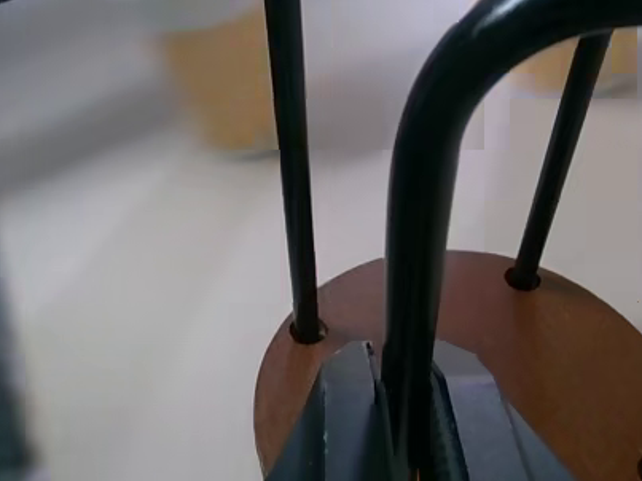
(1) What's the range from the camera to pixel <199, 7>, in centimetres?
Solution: 25.5
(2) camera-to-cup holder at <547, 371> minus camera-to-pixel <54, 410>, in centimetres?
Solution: -6.7
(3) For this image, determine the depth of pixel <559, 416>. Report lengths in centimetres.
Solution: 13.4
